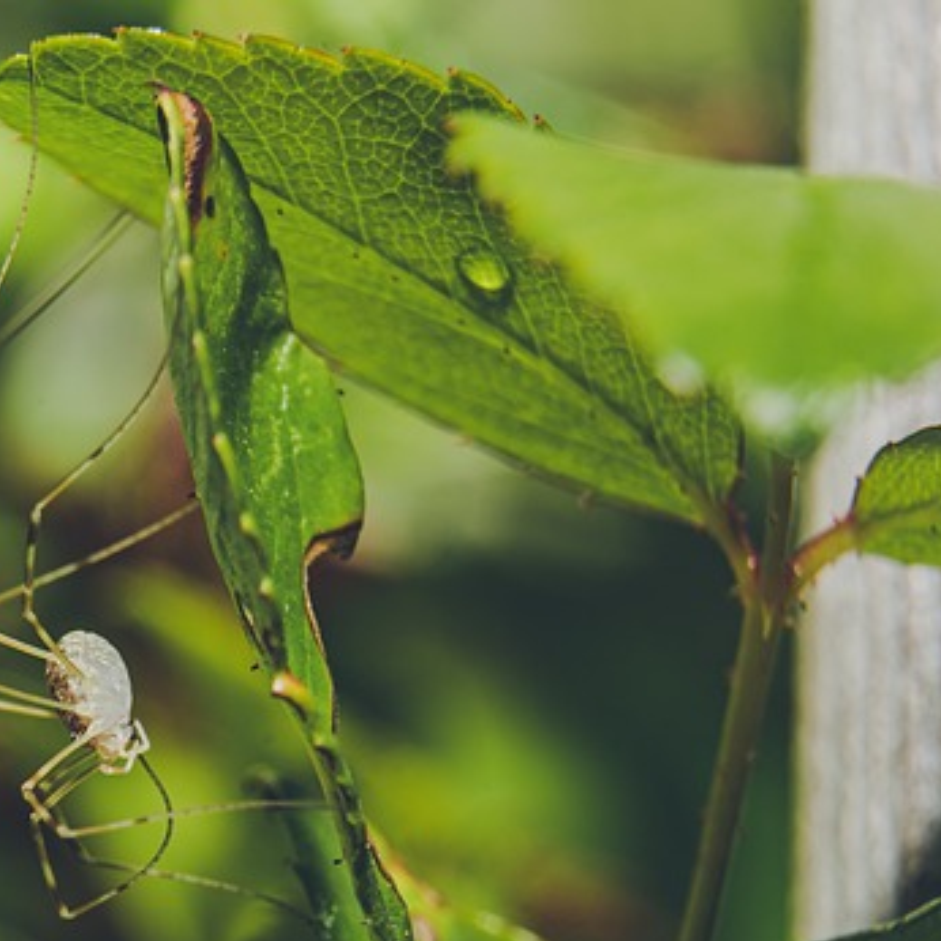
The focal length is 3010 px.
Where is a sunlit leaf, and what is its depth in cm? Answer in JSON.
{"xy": [390, 248], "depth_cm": 20.3}
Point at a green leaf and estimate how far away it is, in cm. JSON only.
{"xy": [259, 444], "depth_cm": 18.8}
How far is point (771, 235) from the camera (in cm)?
17.2
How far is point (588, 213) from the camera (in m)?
0.173
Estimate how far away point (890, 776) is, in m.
0.228
